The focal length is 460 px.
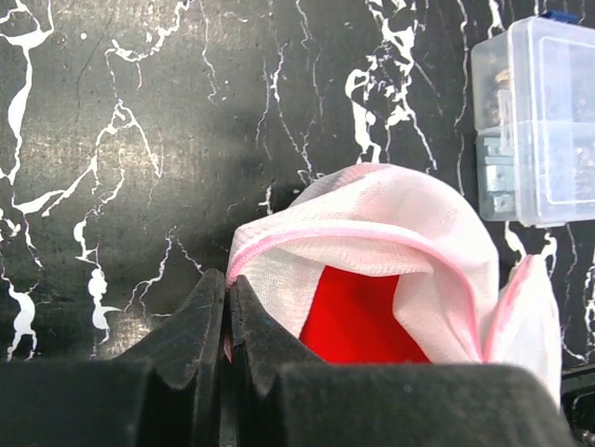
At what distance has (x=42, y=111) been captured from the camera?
0.193 meters

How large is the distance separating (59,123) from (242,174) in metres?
0.096

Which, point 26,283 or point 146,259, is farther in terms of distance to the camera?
point 146,259

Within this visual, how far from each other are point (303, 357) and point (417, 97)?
0.273 meters

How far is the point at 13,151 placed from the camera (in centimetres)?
18.6

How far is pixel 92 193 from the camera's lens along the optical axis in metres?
0.204

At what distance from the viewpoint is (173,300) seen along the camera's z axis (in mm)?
225

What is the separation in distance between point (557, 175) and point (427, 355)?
7.11 inches

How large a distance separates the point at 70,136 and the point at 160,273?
0.078 m

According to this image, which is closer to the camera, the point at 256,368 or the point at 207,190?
the point at 256,368

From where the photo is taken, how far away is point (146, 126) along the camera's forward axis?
0.219m

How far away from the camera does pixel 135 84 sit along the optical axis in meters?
0.217

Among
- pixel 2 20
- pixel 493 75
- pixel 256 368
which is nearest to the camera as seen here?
pixel 256 368

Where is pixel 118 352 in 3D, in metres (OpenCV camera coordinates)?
(-0.086, 0.062, 0.209)

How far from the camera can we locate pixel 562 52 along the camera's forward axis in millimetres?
333

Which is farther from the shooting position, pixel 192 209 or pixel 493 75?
pixel 493 75

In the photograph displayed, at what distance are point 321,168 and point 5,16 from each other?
179 millimetres

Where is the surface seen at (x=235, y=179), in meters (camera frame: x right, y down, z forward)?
(-0.034, -0.024, 0.245)

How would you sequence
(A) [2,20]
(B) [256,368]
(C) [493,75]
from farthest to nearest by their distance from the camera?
(C) [493,75] → (A) [2,20] → (B) [256,368]

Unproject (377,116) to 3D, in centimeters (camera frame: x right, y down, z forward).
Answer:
(4.9, -6.8, 30.1)

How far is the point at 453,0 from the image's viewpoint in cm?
34.2

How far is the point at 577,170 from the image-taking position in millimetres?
341

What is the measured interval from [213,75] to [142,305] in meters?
0.125
